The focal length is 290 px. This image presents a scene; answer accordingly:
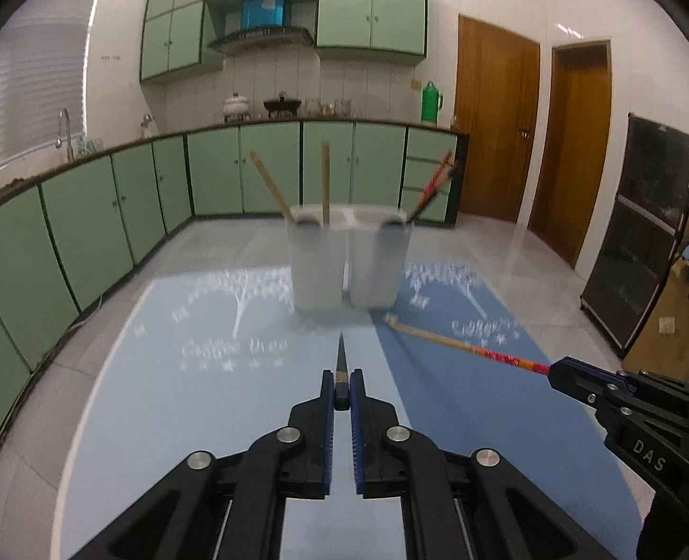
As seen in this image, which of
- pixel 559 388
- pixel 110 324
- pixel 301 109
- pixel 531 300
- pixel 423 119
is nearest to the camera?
pixel 559 388

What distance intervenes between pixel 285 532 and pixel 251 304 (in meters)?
0.296

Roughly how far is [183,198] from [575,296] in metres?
2.934

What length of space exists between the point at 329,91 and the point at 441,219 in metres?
1.454

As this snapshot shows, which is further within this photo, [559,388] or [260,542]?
[559,388]

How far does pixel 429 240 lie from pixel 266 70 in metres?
2.044

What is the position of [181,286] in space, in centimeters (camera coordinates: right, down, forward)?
(-26.4, 0.7, 41.8)

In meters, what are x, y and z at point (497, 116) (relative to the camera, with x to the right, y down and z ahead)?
(1.416, -1.553, 2.122)

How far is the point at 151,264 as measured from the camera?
1534mm

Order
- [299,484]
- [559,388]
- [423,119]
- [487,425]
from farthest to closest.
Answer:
1. [423,119]
2. [487,425]
3. [559,388]
4. [299,484]

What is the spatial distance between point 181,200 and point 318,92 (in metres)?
1.456

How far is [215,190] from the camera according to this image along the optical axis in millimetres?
2072

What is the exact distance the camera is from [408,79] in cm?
203.2

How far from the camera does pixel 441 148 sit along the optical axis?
1860 millimetres

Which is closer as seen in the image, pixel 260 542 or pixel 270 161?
pixel 260 542

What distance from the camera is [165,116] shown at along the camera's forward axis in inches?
84.14

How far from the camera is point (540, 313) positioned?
1.284 meters

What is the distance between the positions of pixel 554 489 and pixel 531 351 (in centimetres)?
20.0

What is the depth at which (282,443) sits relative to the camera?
7.1cm

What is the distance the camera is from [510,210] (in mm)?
2599

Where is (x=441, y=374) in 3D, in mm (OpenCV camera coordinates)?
(109, 103, 297)

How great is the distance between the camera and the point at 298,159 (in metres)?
1.957

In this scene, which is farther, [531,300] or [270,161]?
[270,161]
